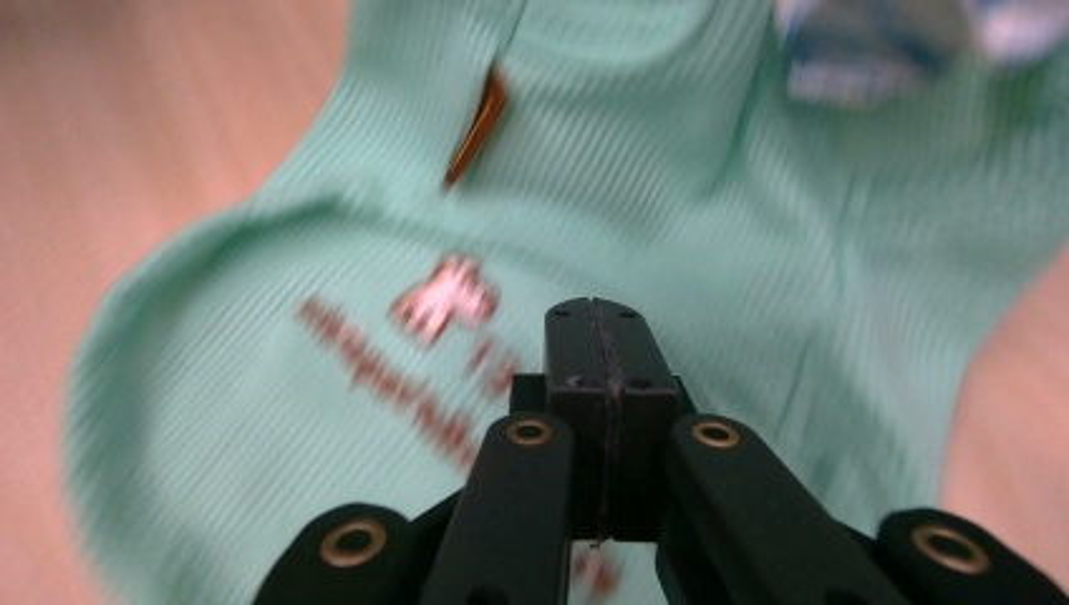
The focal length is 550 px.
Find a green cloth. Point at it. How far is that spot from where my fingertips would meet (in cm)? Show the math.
Where the fingertips would meet: at (576, 344), depth ≈ 11.2 cm
Green cloth: at (823, 243), depth ≈ 13.9 cm
Forward = object depth − fingertip depth = 13.9 − 11.2 = 2.7 cm
Right of the fingertips ≈ 6.5 cm
Down from the fingertips ≈ -2.4 cm
Total distance = √(forward² + right² + down²) = √(2.7² + 6.5² + (-2.4)²) = 7.4 cm
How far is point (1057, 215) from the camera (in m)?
0.139
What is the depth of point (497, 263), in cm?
14.1
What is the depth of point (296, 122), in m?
0.164
